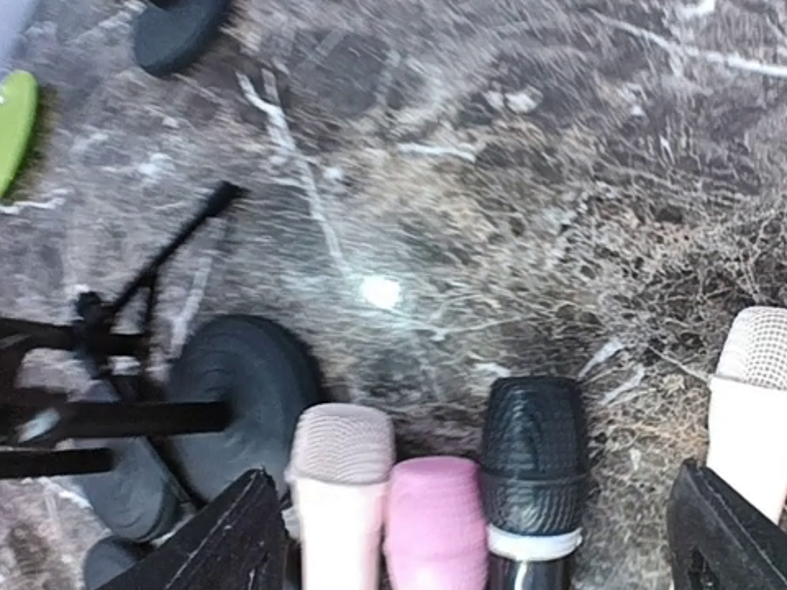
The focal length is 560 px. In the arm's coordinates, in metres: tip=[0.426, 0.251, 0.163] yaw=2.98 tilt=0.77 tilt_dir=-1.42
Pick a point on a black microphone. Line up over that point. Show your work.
Black microphone: at (535, 430)
Going straight down, the gripper lands at: (563, 439)
Offset right in the picture ≈ -0.010 m
Offset up in the picture ≈ 0.003 m
Picture right, in the arm's axes = (cos(yaw), sin(yaw)) = (cos(2.98), sin(2.98)) = (-0.987, 0.161)
Picture up, in the arm's axes = (-sin(yaw), cos(yaw)) = (-0.161, -0.987)
Move = offset right × picture right + offset up × picture up = -0.010 × (-0.987, 0.161) + 0.003 × (-0.161, -0.987) = (0.009, -0.005) m
Target = tip + move = (0.426, 0.251) + (0.009, -0.005) = (0.435, 0.246) m
Length of the move = √(0.009² + (-0.005)²) = 0.010 m
Already lined up (within 0.02 m)? 0.010 < 0.02, so yes
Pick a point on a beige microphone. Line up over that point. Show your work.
Beige microphone: at (769, 389)
Going straight down, the gripper lands at: (563, 439)
Offset right in the picture ≈ 0.075 m
Offset up in the picture ≈ 0.014 m
Picture right, in the arm's axes = (cos(yaw), sin(yaw)) = (cos(2.98), sin(2.98)) = (-0.987, 0.161)
Picture up, in the arm's axes = (-sin(yaw), cos(yaw)) = (-0.161, -0.987)
Move = offset right × picture right + offset up × picture up = 0.075 × (-0.987, 0.161) + 0.014 × (-0.161, -0.987) = (-0.076, -0.002) m
Target = tip + move = (0.426, 0.251) + (-0.076, -0.002) = (0.350, 0.249) m
Length of the move = √((-0.076)² + (-0.002)²) = 0.076 m
Already lined up (within 0.02 m)? 0.076 ≥ 0.02, so no
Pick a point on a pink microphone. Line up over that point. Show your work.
Pink microphone: at (433, 520)
Going straight down, the gripper lands at: (563, 439)
Offset right in the picture ≈ -0.051 m
Offset up in the picture ≈ -0.035 m
Picture right, in the arm's axes = (cos(yaw), sin(yaw)) = (cos(2.98), sin(2.98)) = (-0.987, 0.161)
Picture up, in the arm's axes = (-sin(yaw), cos(yaw)) = (-0.161, -0.987)
Move = offset right × picture right + offset up × picture up = -0.051 × (-0.987, 0.161) + (-0.035) × (-0.161, -0.987) = (0.056, 0.026) m
Target = tip + move = (0.426, 0.251) + (0.056, 0.026) = (0.482, 0.277) m
Length of the move = √(0.056² + 0.026²) = 0.062 m
Already lined up (within 0.02 m)? 0.062 ≥ 0.02, so no
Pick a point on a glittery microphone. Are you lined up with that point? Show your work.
Glittery microphone: at (343, 459)
Going straight down, the gripper lands at: (563, 439)
Offset right in the picture ≈ -0.089 m
Offset up in the picture ≈ -0.012 m
Picture right, in the arm's axes = (cos(yaw), sin(yaw)) = (cos(2.98), sin(2.98)) = (-0.987, 0.161)
Picture up, in the arm's axes = (-sin(yaw), cos(yaw)) = (-0.161, -0.987)
Move = offset right × picture right + offset up × picture up = -0.089 × (-0.987, 0.161) + (-0.012) × (-0.161, -0.987) = (0.090, -0.002) m
Target = tip + move = (0.426, 0.251) + (0.090, -0.002) = (0.516, 0.249) m
Length of the move = √(0.090² + (-0.002)²) = 0.090 m
Lined up (within 0.02 m)? 0.090 ≥ 0.02, so no
